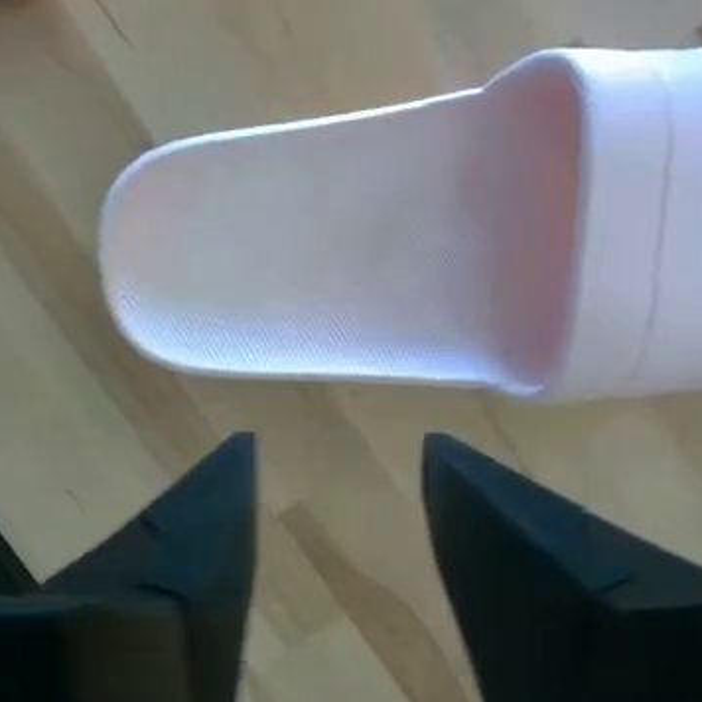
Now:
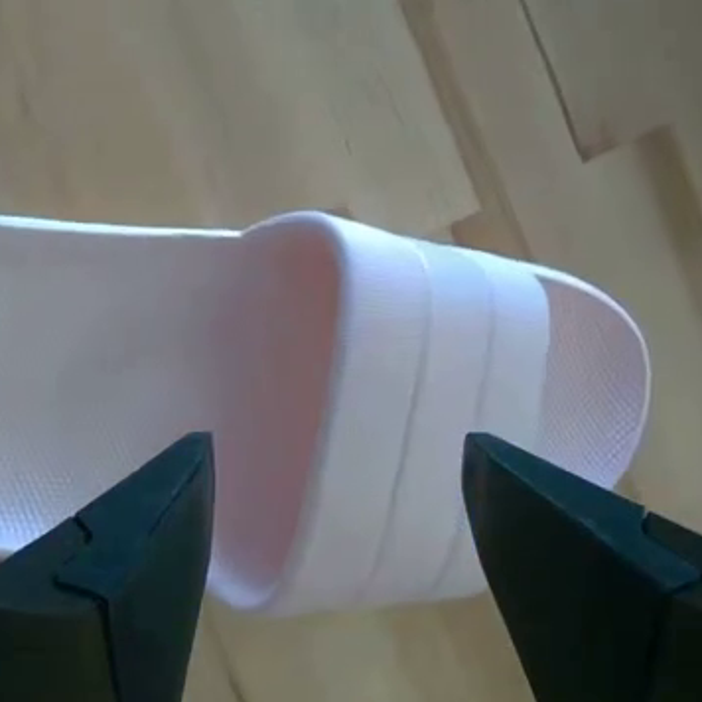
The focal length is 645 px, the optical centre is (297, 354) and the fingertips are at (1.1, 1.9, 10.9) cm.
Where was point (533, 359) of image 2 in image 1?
out of view
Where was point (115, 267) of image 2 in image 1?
[381, 140]
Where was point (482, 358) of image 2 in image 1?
out of view
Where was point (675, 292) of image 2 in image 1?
out of view
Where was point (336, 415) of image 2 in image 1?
[590, 217]
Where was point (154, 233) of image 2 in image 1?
[409, 107]
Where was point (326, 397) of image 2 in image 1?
[579, 205]
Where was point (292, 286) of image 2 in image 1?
[537, 119]
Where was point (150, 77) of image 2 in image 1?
out of view
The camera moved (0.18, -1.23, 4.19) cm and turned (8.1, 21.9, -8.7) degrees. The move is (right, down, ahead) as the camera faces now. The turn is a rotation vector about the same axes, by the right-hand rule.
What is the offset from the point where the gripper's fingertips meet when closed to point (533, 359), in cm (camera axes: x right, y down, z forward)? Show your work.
Same point in image 1: out of view, so can't triangulate
Depth ~ 16.0 cm
Right of the camera = (x - centre x) * depth / focal length = (533 - 297) * 16.0 / 645 = 5.9 cm
Down from the camera = (y - centre y) * depth / focal length = (359 - 354) * 16.0 / 645 = 0.1 cm
From the fingertips = (right, down, depth) - fingertips = (5.9, 0.1, 16.0) - (1.1, 1.9, 10.9) = (4.8, -1.8, 5.1) cm
Between the fingers? no
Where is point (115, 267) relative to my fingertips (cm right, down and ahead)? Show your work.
Same point in image 1: (381, 140)
Lens distortion: small
With the camera's turn undone = (381, 140) rotated by (-8.1, -21.9, 8.7) degrees = (157, 231)
Parallax in x = 157 - 115 = 42 px
Pixels from centre = 157 - 297 = -140 px
Depth = (focal length * move right - pixels from centre * move ahead) / parallax = (645 * 0.18 - (-140) * 4.19) / 42 = (116.1 - (-586.6)) / 42 = 702.7 / 42 = 16.7 cm
Right of the camera = (x - centre x) * depth / focal length = (115 - 297) * 16.7 / 645 = -4.7 cm
Down from the camera = (y - centre y) * depth / focal length = (267 - 354) * 16.7 / 645 = -2.3 cm
From the fingertips = (right, down, depth) - fingertips = (-4.7, -2.3, 16.7) - (1.1, 1.9, 10.9) = (-5.8, -4.2, 5.8) cm
Between the fingers? no
